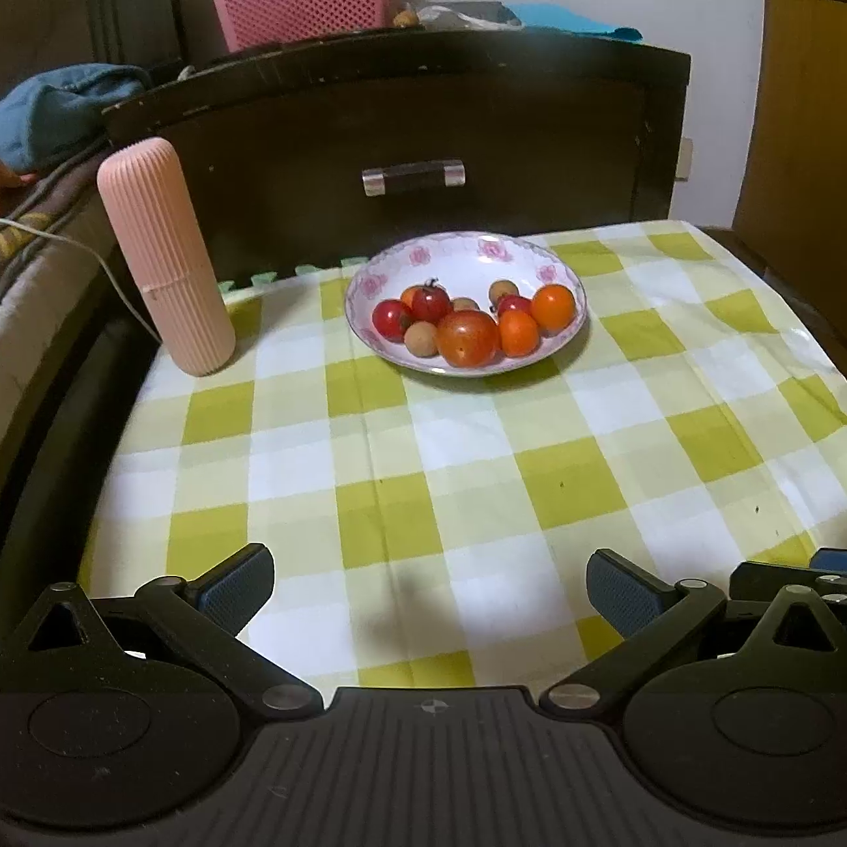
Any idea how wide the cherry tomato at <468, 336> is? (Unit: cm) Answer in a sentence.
The cherry tomato at <468, 336> measures 4.2 centimetres across.
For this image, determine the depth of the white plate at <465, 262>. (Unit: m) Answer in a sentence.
The white plate at <465, 262> appears at a camera distance of 0.416 metres.
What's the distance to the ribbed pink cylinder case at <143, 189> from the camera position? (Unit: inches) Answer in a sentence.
The ribbed pink cylinder case at <143, 189> lies at roughly 9.3 inches from the camera.
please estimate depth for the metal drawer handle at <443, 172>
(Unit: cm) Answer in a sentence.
The metal drawer handle at <443, 172> sits 38.8 centimetres from the camera.
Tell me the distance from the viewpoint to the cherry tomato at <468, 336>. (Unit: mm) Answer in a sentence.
The cherry tomato at <468, 336> sits 317 millimetres from the camera.
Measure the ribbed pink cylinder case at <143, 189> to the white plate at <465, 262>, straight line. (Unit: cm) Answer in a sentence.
A string stretched from the ribbed pink cylinder case at <143, 189> to the white plate at <465, 262> would measure 27.7 centimetres.
